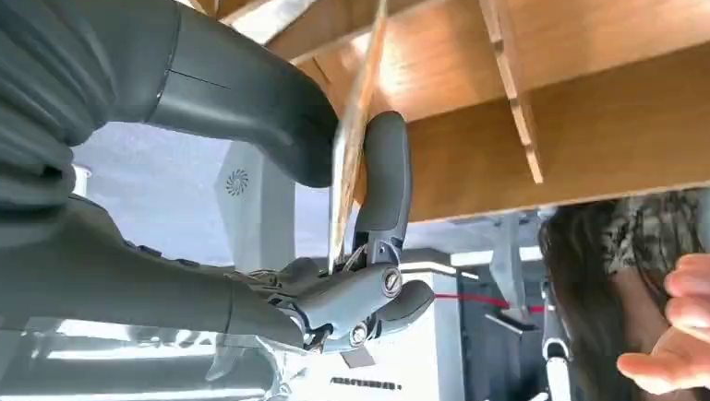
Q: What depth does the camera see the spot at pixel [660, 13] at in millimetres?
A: 170 millimetres
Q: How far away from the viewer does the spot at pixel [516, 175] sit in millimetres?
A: 213 millimetres
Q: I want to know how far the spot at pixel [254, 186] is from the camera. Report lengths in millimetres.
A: 1300 millimetres
